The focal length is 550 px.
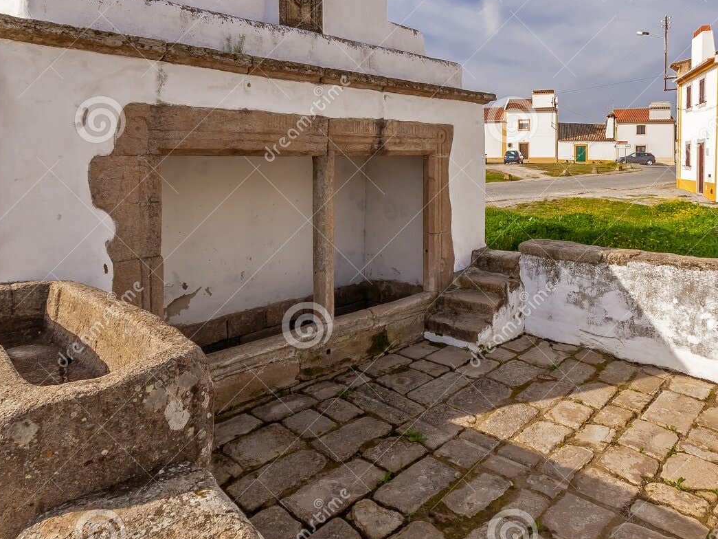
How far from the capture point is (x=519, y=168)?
122 ft

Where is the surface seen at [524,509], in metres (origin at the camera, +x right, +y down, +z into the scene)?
(1.03, 1.47, 3.40)

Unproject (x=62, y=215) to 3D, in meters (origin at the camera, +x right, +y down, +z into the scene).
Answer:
(-1.94, -0.37, 3.84)

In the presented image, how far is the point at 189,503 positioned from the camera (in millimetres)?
2052

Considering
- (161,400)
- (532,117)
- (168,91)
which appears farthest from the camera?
(532,117)

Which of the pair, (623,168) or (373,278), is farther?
(623,168)

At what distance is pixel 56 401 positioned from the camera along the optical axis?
2.00 metres

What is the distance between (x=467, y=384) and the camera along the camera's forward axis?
5.26 m

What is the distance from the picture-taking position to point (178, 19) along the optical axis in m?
4.43

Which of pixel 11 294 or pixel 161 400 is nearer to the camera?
pixel 161 400

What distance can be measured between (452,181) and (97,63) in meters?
4.10

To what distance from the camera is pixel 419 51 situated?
6.82 m

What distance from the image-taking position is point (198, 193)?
6.30m

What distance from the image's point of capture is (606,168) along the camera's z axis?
37.2 meters

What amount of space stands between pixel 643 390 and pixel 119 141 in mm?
4845

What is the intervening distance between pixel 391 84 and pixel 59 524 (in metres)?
4.96

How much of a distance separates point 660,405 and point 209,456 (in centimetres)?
393

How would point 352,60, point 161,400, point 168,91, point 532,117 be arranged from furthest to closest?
point 532,117 → point 352,60 → point 168,91 → point 161,400

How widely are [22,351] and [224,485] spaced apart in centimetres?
147

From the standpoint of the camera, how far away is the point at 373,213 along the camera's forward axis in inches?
303

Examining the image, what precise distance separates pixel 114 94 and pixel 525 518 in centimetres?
388

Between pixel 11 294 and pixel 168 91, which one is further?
pixel 168 91

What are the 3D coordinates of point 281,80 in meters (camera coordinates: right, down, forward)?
(-0.68, -1.69, 4.95)
